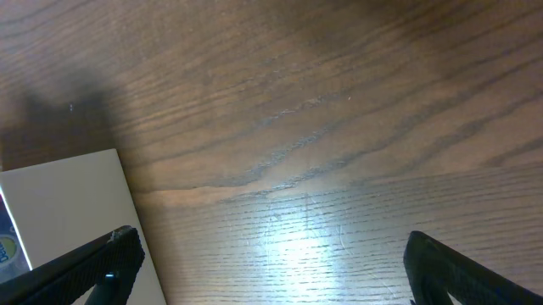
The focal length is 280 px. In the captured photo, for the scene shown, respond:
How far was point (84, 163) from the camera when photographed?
0.228 m

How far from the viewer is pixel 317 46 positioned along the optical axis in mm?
186

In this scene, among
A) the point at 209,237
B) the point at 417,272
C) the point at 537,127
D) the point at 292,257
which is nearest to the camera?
the point at 417,272

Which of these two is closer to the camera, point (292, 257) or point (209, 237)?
point (292, 257)

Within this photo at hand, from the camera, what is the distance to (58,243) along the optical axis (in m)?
0.198

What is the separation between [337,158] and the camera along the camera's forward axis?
0.195 m

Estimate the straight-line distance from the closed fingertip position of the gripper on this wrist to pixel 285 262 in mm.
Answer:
140

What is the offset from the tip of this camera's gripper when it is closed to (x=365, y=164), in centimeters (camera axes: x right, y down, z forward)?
(6.7, -2.6, 9.5)

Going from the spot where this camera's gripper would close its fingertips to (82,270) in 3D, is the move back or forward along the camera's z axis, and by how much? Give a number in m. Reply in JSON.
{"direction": "back", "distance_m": 0.024}

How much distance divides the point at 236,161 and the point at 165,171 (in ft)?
0.232

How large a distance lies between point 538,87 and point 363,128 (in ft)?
0.311

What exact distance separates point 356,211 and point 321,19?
5.30 inches

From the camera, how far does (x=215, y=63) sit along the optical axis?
212 millimetres

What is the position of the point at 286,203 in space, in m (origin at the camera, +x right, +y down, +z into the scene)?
(0.013, 0.041, 0.214)

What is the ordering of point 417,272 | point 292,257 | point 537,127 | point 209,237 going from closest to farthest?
point 417,272, point 537,127, point 292,257, point 209,237

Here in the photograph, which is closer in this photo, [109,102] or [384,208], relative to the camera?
[384,208]

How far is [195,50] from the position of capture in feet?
0.707

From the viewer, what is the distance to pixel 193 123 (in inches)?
8.96

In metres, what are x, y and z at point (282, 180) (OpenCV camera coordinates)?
(0.011, 0.023, 0.211)

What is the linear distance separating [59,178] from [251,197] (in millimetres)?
147

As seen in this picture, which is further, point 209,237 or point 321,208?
point 209,237

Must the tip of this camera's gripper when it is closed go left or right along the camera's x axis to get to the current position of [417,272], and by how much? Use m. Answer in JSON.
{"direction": "right", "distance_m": 0.047}

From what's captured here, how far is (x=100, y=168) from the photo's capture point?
24.0 centimetres

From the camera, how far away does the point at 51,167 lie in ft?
0.668

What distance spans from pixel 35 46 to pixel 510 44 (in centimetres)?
38.8

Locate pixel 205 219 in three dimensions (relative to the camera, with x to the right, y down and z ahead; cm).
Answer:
(-5.5, 6.0, 24.1)

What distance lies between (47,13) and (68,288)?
29.9 cm
